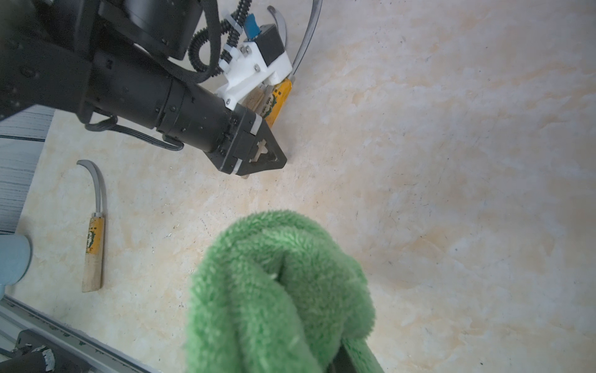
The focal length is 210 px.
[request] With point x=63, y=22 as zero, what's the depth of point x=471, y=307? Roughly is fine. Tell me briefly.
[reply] Around 104 mm, I think.
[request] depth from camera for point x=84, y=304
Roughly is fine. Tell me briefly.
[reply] Maybe 393 mm.
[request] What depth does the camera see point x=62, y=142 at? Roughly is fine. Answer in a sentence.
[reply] The depth is 494 mm.
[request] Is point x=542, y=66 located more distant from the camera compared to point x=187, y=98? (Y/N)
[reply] Y
